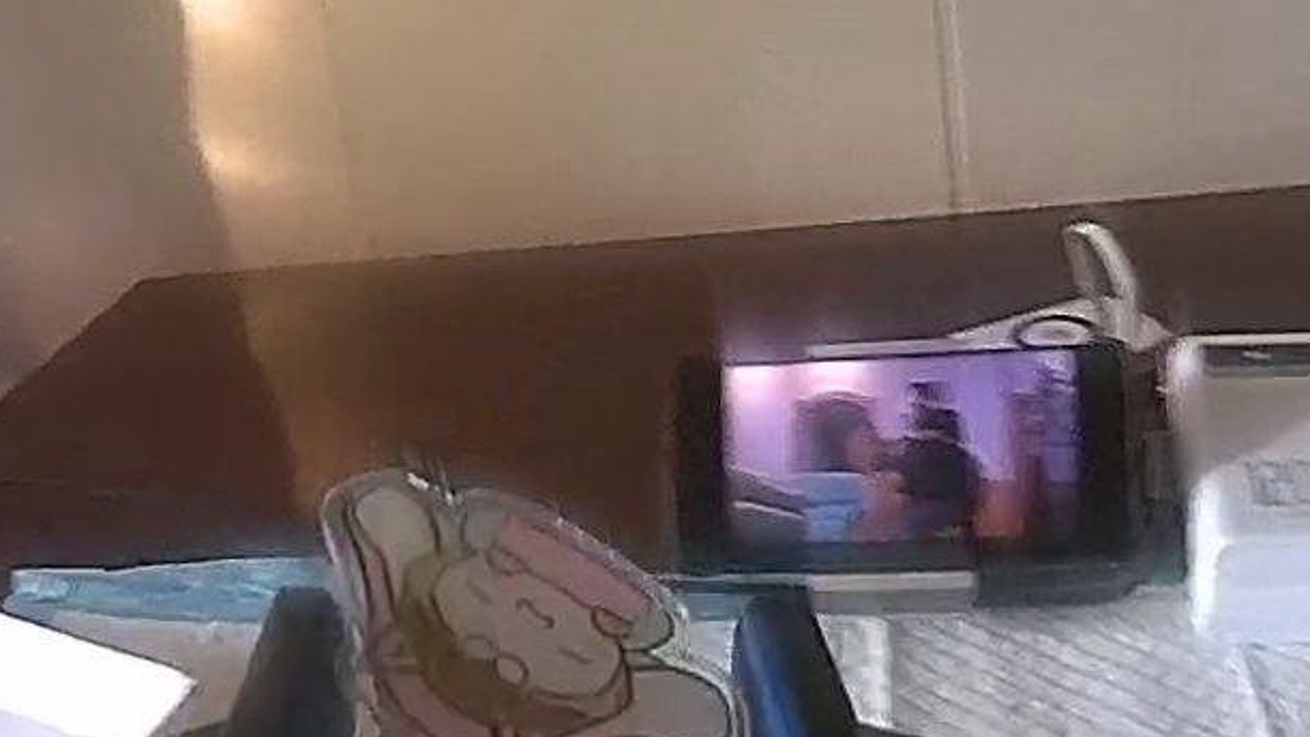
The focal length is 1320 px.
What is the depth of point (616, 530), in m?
0.502
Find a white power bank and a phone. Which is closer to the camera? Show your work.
White power bank: pixel (1298, 553), depth ≈ 34.8 cm
Phone: pixel (903, 476), depth ≈ 41.9 cm
Depths: 34.8 < 41.9
Closer to the camera: white power bank
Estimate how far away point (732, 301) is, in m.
0.704
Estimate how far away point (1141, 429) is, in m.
0.395
